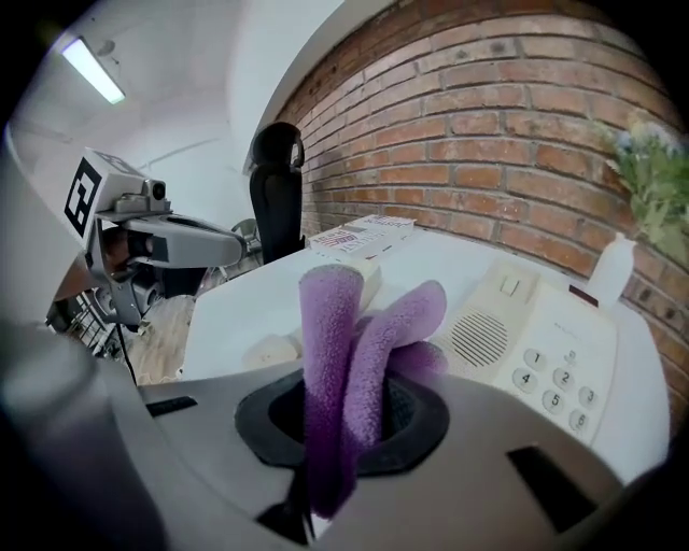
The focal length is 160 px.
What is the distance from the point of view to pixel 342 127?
0.498 metres

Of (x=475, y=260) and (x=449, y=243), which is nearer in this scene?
(x=475, y=260)

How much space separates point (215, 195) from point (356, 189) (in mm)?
2768

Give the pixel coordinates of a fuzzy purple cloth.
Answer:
(347,324)

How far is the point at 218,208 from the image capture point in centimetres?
215.4

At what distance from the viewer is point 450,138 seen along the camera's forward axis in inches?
10.77

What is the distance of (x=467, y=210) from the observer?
32.6 centimetres

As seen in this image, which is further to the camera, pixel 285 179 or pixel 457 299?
pixel 285 179

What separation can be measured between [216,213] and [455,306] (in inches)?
125.89

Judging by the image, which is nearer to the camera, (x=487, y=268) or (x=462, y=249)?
(x=487, y=268)

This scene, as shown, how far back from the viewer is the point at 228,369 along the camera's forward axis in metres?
0.155

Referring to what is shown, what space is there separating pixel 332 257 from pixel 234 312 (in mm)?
225

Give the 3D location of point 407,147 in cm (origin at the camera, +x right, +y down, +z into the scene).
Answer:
(16.6, -34.6, 36.9)

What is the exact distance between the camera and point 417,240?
0.391 metres

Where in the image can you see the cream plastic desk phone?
(544, 350)

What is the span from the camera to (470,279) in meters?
0.231

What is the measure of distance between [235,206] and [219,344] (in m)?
3.003

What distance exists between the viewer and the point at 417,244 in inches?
14.54

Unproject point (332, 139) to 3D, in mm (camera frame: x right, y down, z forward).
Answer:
(-64, -567, 572)
